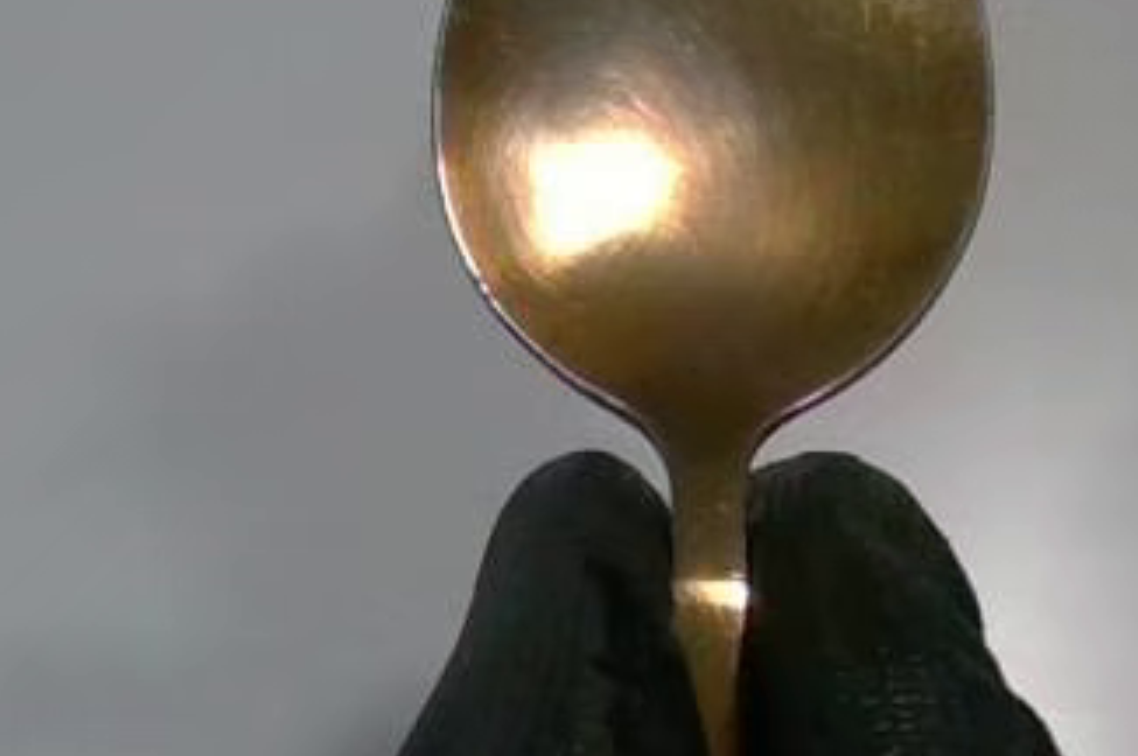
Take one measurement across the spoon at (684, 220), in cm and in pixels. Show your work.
Real span ~ 3.9 cm
Opposite edges: (436, 117), (918, 317)
Span in pixels = sqrt((918 - 436)**2 + (317 - 117)**2) = 522 px
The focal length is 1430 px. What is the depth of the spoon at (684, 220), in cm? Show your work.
Distance from the camera = focal length * real span / span in pixels = 1430 * 3.9 / 522 = 10.7 cm
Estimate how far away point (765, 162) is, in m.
0.10
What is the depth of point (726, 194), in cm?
10.5
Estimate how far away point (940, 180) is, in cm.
10.6
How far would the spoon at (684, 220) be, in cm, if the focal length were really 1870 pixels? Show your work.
Distance from the camera = focal length * real span / span in pixels = 1870 * 3.9 / 522 = 14.0 cm
